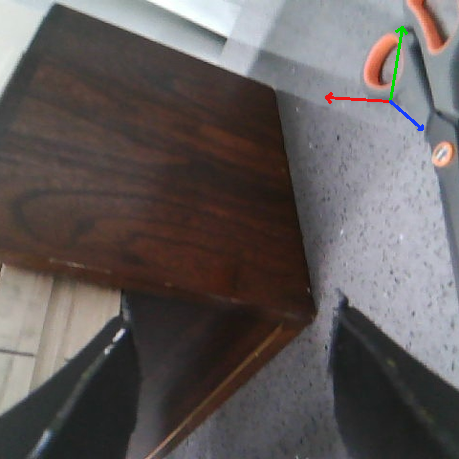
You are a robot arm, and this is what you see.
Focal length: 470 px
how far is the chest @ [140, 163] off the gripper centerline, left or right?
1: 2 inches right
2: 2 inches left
2
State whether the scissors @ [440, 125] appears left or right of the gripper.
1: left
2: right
2
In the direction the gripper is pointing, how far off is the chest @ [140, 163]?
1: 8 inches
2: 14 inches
1
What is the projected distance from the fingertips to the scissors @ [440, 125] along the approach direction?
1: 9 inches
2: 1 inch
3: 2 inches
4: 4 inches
4
